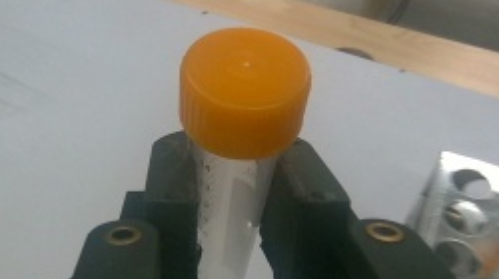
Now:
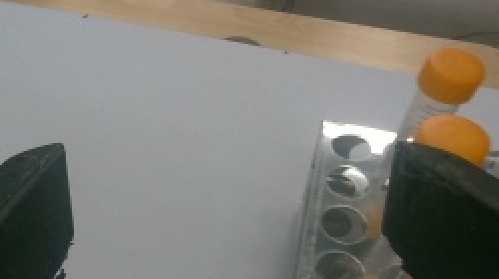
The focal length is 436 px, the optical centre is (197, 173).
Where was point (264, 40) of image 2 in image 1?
[378, 55]
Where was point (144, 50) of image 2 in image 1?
hidden
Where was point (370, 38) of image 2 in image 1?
[494, 65]
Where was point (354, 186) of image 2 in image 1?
[464, 220]
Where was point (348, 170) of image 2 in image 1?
[460, 203]
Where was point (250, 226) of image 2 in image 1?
hidden
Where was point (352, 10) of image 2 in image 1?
[467, 25]
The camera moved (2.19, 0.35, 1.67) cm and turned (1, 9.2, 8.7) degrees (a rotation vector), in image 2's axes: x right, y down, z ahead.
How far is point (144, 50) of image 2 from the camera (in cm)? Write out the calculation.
Same point in image 1: hidden, so can't triangulate
Depth ≈ 39.1 cm
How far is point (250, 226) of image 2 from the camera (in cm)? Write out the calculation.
Same point in image 1: hidden, so can't triangulate
Depth ≈ 26.8 cm
